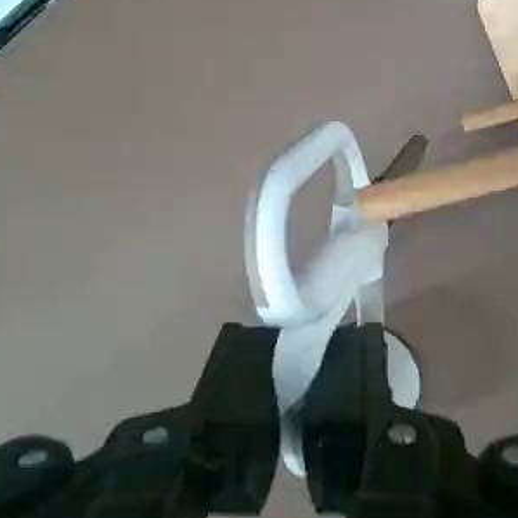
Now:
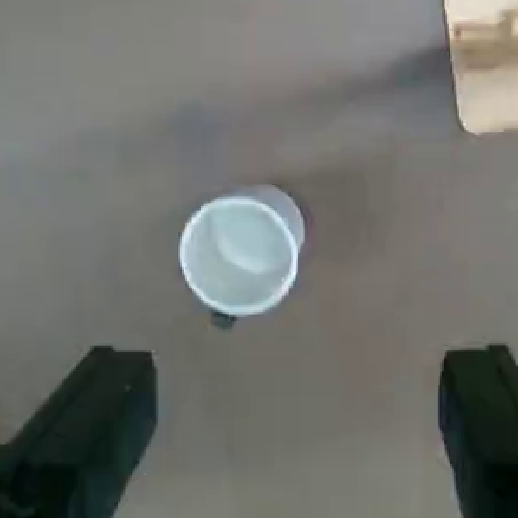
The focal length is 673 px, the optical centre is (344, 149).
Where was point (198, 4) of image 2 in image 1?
[240, 152]
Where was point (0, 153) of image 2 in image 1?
[119, 341]
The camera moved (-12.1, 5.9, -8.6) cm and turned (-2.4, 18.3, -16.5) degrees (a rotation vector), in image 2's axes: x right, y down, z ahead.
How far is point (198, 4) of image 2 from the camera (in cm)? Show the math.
Same point in image 1: (240, 152)
Lens distortion: small
Corrected for the turn = (240, 152) rotated by (2.4, -18.3, 16.5) degrees = (11, 57)
Disparity in x = 11 - 198 = -187 px
Pixels from centre = 11 - 344 = -333 px
Depth = (focal length * move right - pixels from centre * move ahead) / disparity = (673 * (-12.1) - (-333) * (-8.6)) / (-187) = (-8143.3 - 2863.8) / (-187) = -11007.1 / (-187) = 58.9 cm
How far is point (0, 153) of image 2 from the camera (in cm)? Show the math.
Same point in image 1: (119, 341)
Lens distortion: small
Corrected for the turn = (119, 341) rotated by (2.4, -18.3, 16.5) degrees = (-207, 226)
Disparity in x = -207 - 0 = -207 px
Pixels from centre = -207 - 344 = -551 px
Depth = (focal length * move right - pixels from centre * move ahead) / disparity = (673 * (-12.1) - (-551) * (-8.6)) / (-207) = (-8143.3 - 4738.6) / (-207) = -12881.9 / (-207) = 62.2 cm
